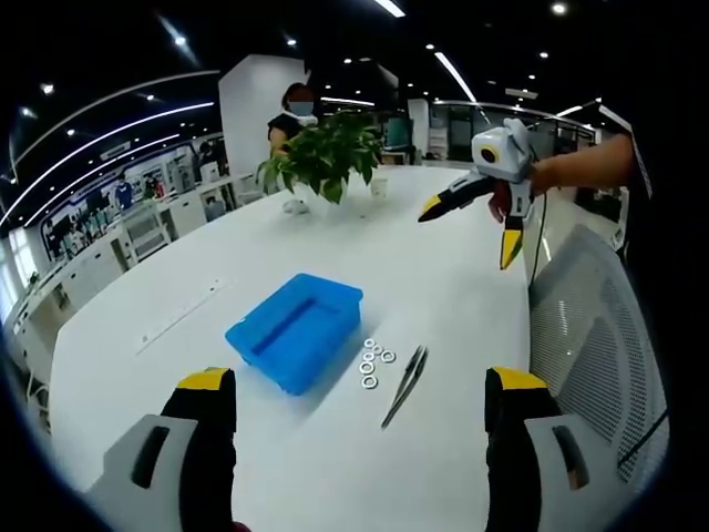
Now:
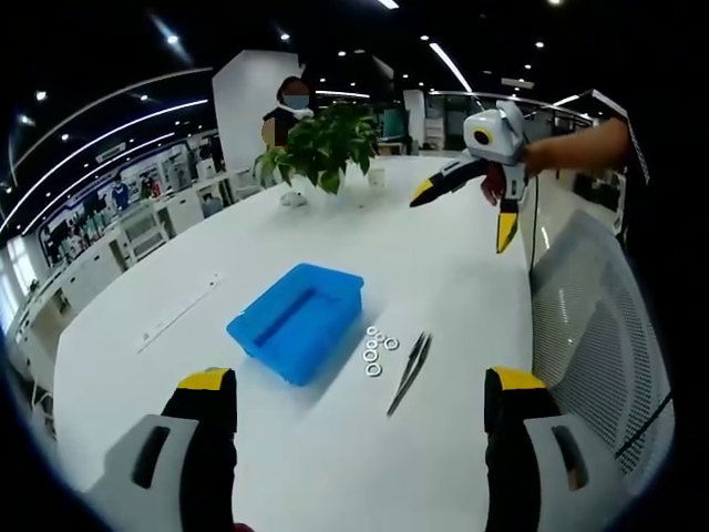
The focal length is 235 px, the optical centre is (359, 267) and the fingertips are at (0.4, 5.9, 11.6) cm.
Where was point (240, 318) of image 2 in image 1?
[240, 325]
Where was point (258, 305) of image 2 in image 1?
[258, 313]
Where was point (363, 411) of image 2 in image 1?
[359, 422]
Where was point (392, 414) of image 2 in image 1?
[387, 426]
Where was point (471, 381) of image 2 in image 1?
[468, 391]
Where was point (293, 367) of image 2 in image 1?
[290, 377]
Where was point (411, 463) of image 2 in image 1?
[405, 473]
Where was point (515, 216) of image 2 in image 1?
[520, 233]
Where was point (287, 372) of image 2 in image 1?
[284, 382]
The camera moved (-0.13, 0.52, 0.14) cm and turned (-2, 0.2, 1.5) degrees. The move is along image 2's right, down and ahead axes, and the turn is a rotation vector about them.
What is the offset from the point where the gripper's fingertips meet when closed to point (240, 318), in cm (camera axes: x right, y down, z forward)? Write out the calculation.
In image 1: (240, 325)
Lens distortion: too large to triangulate
Estimated depth ≈ 28.2 cm
Right of the camera ≈ -16.0 cm
Down from the camera ≈ 6.9 cm
Offset = (right, down, depth) - fingertips = (-16.0, 6.9, 28.2) - (0.4, 5.9, 11.6) = (-16.4, 1.0, 16.6) cm
Would the fingertips close on that exact spot? no
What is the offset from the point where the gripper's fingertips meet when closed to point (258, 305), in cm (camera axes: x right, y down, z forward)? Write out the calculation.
In image 1: (258, 313)
Lens distortion: small
Corrected for the turn = (258, 313) rotated by (2, -0.2, -1.5) degrees = (259, 307)
Parallax in y = 307 - 305 = 2 px, too small to triangulate
Estimated depth ≈ 30.8 cm
Right of the camera ≈ -14.3 cm
Down from the camera ≈ 5.4 cm
Offset = (right, down, depth) - fingertips = (-14.3, 5.4, 30.8) - (0.4, 5.9, 11.6) = (-14.7, -0.5, 19.2) cm
Would the fingertips close on that exact spot? no
